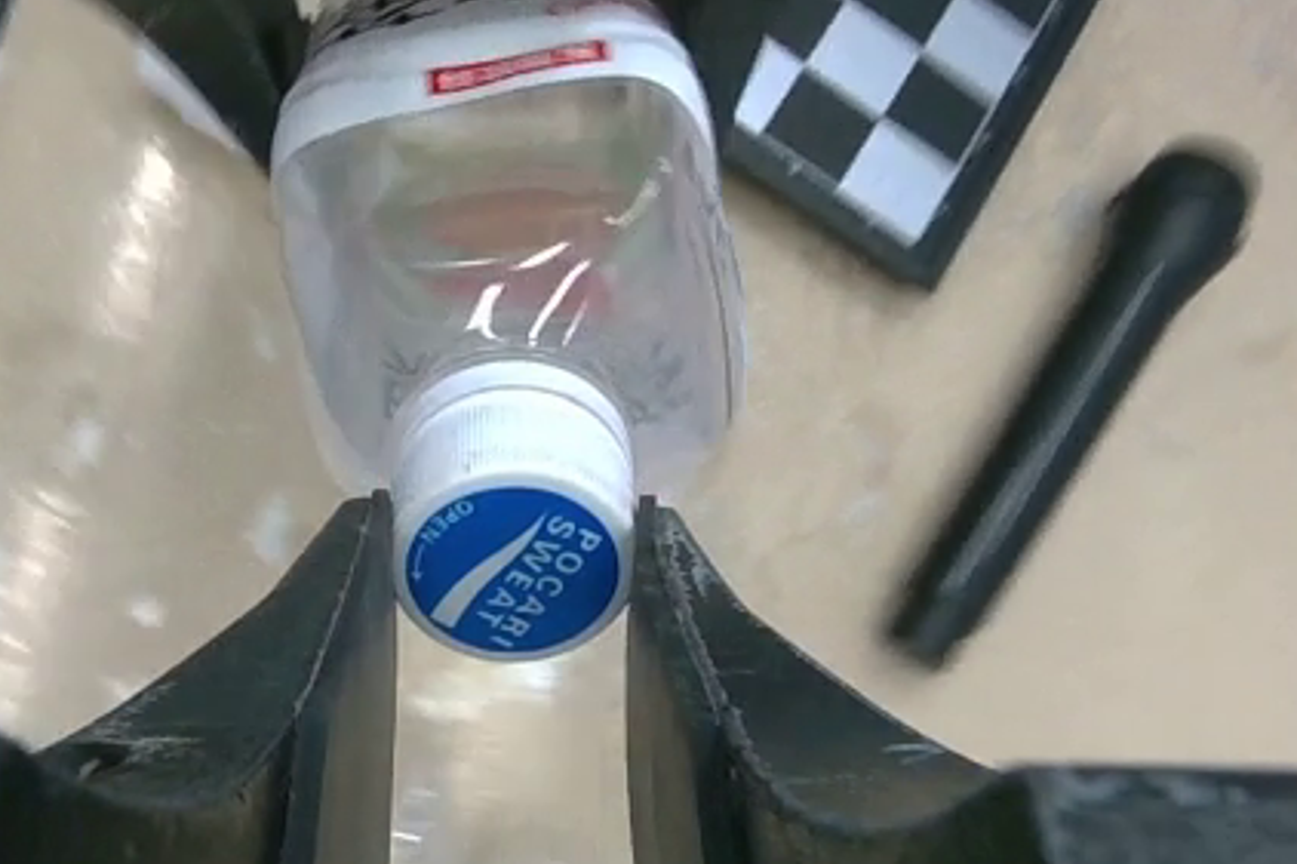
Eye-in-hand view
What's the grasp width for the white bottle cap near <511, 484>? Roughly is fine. 3 centimetres or so.
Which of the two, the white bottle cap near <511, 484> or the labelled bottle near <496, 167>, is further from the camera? That would be the labelled bottle.
